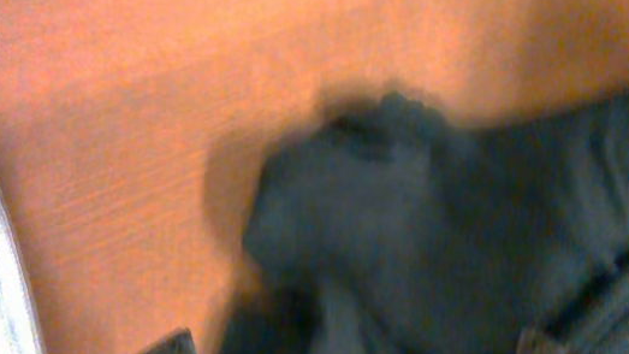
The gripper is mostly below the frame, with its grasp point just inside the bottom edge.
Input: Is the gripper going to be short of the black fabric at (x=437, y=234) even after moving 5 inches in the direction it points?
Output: yes
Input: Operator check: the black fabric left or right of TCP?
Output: right
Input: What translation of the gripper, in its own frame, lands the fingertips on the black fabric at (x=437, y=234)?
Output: right by 2.4 inches; down by 3.2 inches; forward by 7.8 inches
